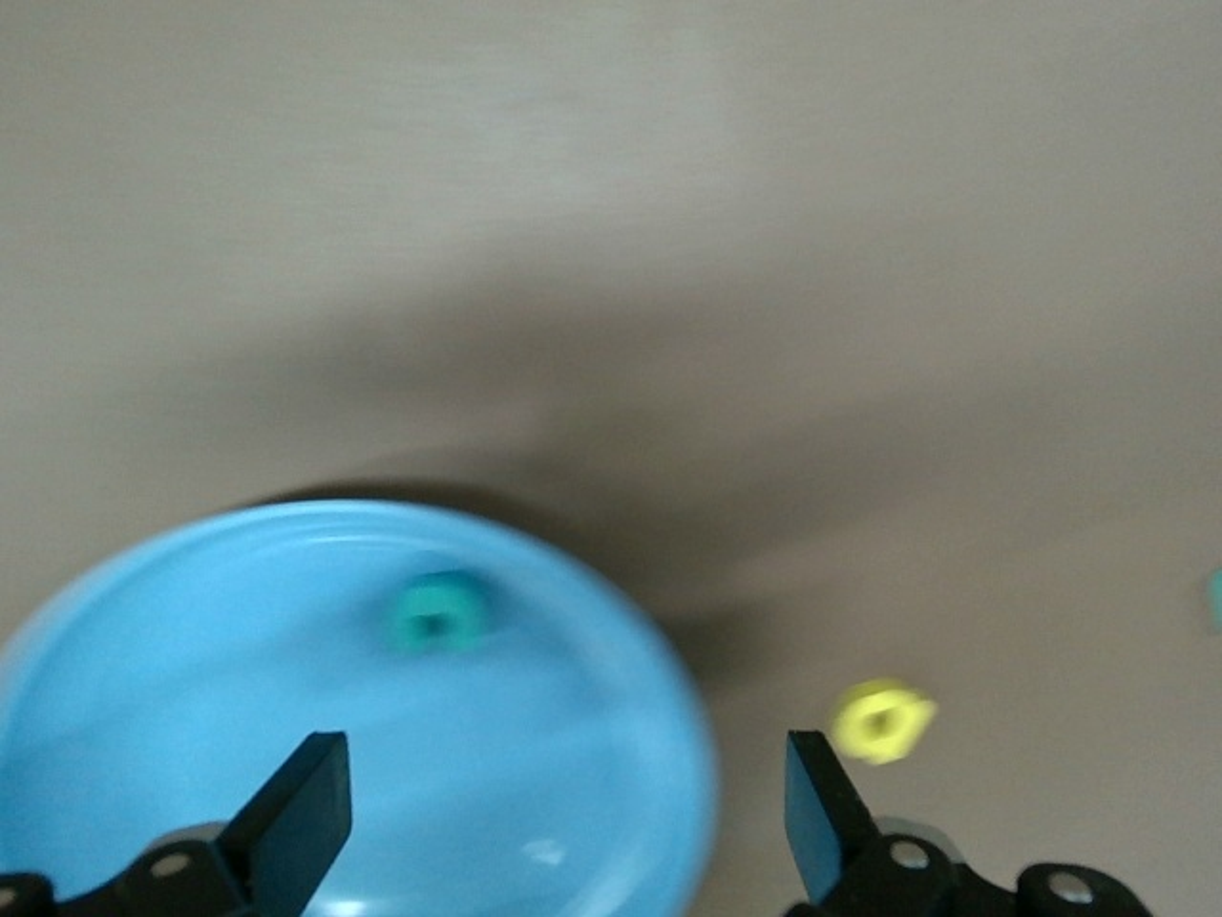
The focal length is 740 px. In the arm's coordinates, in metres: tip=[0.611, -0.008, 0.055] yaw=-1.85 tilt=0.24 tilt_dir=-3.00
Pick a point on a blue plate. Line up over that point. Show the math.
Blue plate: at (231, 669)
Spot straight below the gripper: (562, 632)
Error right in the picture: about -0.095 m
Error up in the picture: about -0.007 m
Picture right, in the arm's axes = (cos(yaw), sin(yaw)) = (cos(-1.85), sin(-1.85)) = (-0.276, -0.961)
Picture up, in the arm's axes = (-sin(yaw), cos(yaw)) = (0.961, -0.276)
Move = error right * picture right + error up * picture up = -0.095 * (-0.276, -0.961) + (-0.007) * (0.961, -0.276) = (0.019, 0.093) m
New position = tip + move = (0.611, -0.008) + (0.019, 0.093) = (0.630, 0.085) m
Length of the move = sqrt(0.019^2 + 0.093^2) = 0.095 m
Lined up before moving (within 0.02 m)? 0.095 >= 0.02, so no
